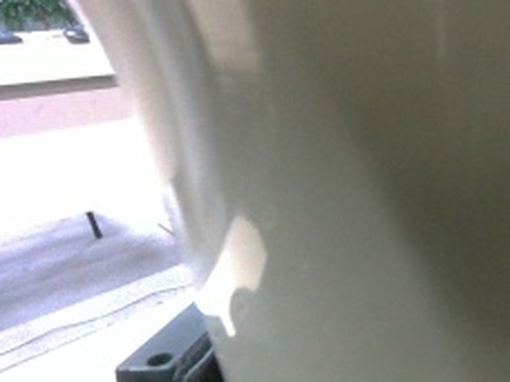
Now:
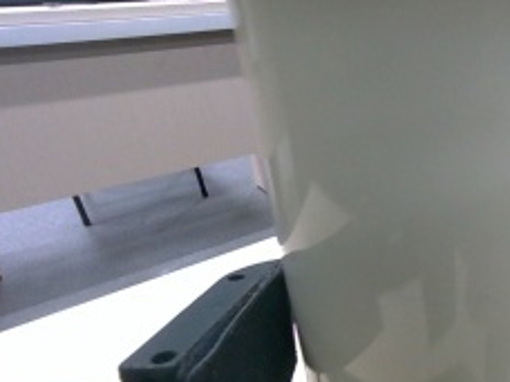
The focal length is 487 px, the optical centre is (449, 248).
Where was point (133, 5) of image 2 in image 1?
[8, 50]
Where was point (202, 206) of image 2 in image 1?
[95, 247]
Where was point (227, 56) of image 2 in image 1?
[113, 100]
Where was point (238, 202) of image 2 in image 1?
[137, 241]
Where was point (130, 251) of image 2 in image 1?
[12, 302]
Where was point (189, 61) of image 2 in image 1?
[71, 106]
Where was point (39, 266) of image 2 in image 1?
out of view
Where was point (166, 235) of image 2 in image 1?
[54, 282]
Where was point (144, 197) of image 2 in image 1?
[26, 241]
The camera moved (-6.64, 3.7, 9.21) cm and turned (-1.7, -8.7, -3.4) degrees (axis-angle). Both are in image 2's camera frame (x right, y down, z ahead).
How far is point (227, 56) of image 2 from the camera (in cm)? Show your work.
In image 1: (113, 100)
Lens distortion: small
With the camera's turn undone = (113, 100) rotated by (1.7, 8.7, 3.4) degrees = (219, 81)
Shift in y = 81 - 56 = 25 px
Pixels from centre = 81 - 248 = -167 px
Depth = (focal length * move down - pixels from centre * move ahead) / shift = (487 * 3.7 - (-167) * 9.21) / 25 = (1801.9 - (-1538.07)) / 25 = 3339.97 / 25 = 133.6 cm
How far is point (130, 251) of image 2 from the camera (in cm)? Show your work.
In image 1: (12, 302)
Lens distortion: too large to triangulate
Depth: about 165.0 cm
